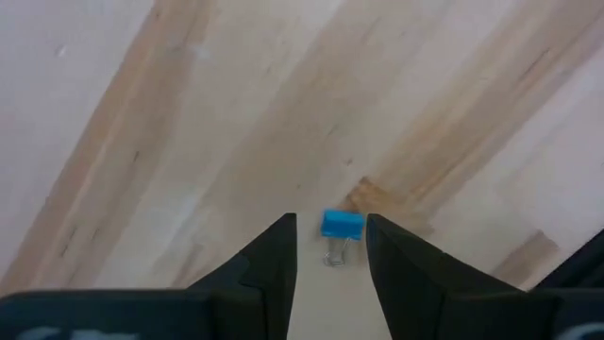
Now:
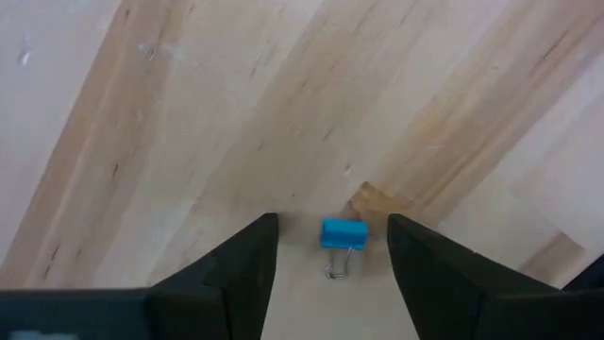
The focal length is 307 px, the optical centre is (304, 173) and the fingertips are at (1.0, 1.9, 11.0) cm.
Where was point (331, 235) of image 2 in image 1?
[331, 225]
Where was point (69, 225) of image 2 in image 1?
[88, 208]
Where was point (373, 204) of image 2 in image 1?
[370, 198]
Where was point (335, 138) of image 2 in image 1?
[338, 135]
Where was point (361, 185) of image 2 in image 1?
[360, 180]
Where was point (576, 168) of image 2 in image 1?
[553, 173]
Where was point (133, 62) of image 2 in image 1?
[160, 59]
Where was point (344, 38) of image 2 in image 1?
[352, 45]
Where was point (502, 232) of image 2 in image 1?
[485, 229]
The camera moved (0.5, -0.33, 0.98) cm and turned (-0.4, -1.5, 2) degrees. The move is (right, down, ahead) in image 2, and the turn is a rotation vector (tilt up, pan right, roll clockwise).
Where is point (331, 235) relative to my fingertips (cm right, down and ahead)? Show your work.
Same point in image 1: (331, 225)
Lens distortion: small
Corrected for the turn = (331, 225) rotated by (0.4, 1.5, -2) degrees = (341, 222)
Shift in y = 222 - 235 = -13 px
Pixels from centre = 222 - 173 = 49 px
Depth = (focal length * move down - pixels from centre * move ahead) / shift = (307 * (-0.33) - 49 * 0.98) / (-13) = (-101.31 - 48.02) / (-13) = -149.33 / (-13) = 11.5 cm
Right of the camera = (x - centre x) * depth / focal length = (331 - 304) * 11.5 / 307 = 1.0 cm
Down from the camera = (y - centre y) * depth / focal length = (235 - 173) * 11.5 / 307 = 2.3 cm
Offset = (right, down, depth) - fingertips = (1.0, 2.3, 11.5) - (1.0, 1.9, 11.0) = (0.0, 0.4, 0.5) cm
Between the fingers? yes
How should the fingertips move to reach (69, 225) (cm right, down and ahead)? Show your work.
Same point in image 1: (88, 208)
Lens distortion: small
Corrected for the turn = (88, 208) rotated by (0.4, 1.5, -2) degrees = (101, 212)
Shift in x = 101 - 69 = 32 px
Pixels from centre = 101 - 304 = -203 px
Depth = (focal length * move right - pixels from centre * move ahead) / shift = (307 * 0.5 - (-203) * 0.98) / 32 = (153.5 - (-198.94)) / 32 = 352.44 / 32 = 11.0 cm
Right of the camera ≈ -8.6 cm
Down from the camera ≈ 1.9 cm
Offset = (right, down, depth) - fingertips = (-8.6, 1.9, 11.0) - (1.0, 1.9, 11.0) = (-9.6, 0.0, 0.0) cm
Between the fingers? no
